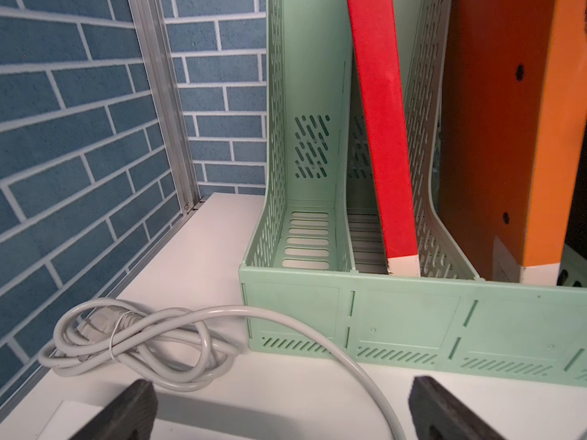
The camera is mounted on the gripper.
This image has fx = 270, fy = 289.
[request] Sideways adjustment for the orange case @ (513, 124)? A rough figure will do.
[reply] Right: 5 in
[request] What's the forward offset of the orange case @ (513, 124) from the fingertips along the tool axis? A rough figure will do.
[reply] 4 in
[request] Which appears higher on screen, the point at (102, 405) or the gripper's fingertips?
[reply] The gripper's fingertips
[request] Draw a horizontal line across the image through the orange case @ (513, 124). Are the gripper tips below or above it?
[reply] Below
